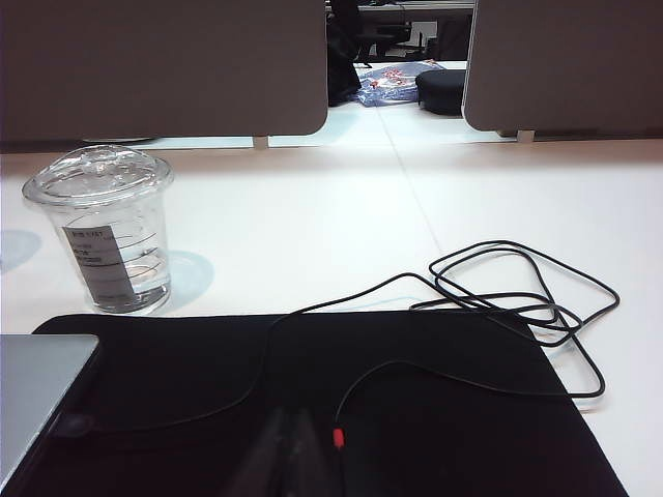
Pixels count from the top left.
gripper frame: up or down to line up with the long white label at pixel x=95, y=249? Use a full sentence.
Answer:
For pointing at the long white label at pixel x=95, y=249, the required vertical shift in the end effector's frame is down.
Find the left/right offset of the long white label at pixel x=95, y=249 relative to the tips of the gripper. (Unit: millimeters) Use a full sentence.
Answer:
The side offset from the fingertips to the long white label at pixel x=95, y=249 works out to 160 mm left.
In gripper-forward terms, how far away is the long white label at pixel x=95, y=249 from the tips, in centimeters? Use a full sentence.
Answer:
Along where the gripper points, the separation between its tips and the long white label at pixel x=95, y=249 is 20.9 cm.
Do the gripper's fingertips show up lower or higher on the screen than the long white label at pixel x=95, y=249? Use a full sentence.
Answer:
The gripper's fingertips are lower in the picture.
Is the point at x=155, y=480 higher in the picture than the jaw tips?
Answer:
No.
